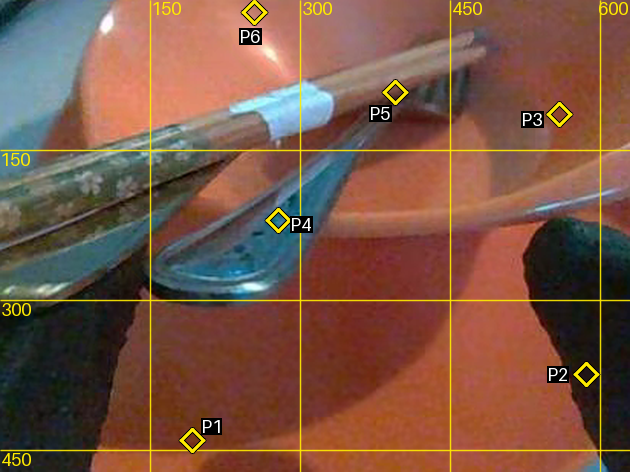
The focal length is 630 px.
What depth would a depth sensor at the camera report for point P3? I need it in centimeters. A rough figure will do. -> 19 cm
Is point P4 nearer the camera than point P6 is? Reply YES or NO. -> YES
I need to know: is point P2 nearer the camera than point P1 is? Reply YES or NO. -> YES
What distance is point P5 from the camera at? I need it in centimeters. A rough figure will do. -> 16 cm
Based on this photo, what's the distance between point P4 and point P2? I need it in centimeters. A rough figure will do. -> 5 cm
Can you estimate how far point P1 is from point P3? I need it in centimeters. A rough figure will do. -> 14 cm
